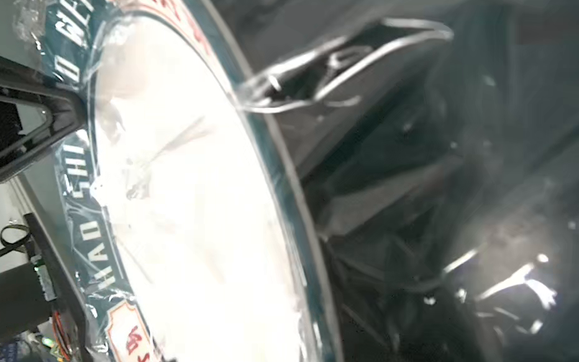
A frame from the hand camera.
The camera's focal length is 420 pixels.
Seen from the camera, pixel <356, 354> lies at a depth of 10.6cm.
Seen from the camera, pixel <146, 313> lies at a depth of 19.8cm.
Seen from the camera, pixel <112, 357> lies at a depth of 23.9cm.
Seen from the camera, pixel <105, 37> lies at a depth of 15.2cm.
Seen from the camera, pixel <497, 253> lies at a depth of 7.9cm.
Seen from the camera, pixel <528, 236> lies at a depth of 7.5cm.
